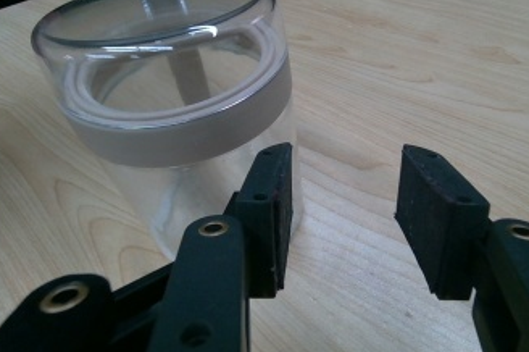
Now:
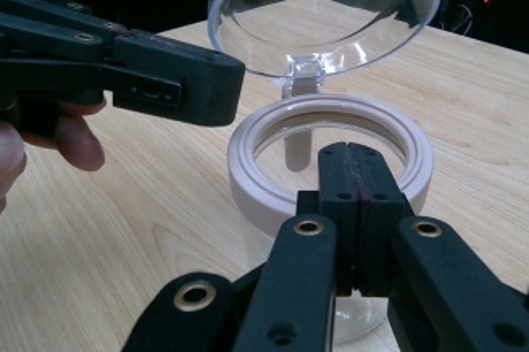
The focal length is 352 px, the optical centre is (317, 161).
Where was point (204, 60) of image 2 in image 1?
moved
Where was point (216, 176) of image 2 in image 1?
hidden
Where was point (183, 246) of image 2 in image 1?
[86, 197]
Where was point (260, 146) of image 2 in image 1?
[110, 70]
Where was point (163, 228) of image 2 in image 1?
[66, 182]
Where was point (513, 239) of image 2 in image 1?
hidden
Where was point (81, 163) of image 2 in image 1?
out of view
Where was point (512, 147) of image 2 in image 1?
[437, 64]
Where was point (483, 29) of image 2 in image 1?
out of view
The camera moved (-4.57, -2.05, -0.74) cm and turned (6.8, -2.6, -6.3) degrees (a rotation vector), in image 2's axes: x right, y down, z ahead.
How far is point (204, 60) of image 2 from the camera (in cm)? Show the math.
Match in image 1: it moved, so can't triangulate
Depth ≈ 10.9 cm
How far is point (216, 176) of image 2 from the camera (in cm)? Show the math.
Match in image 1: hidden, so can't triangulate
Depth ≈ 25.9 cm
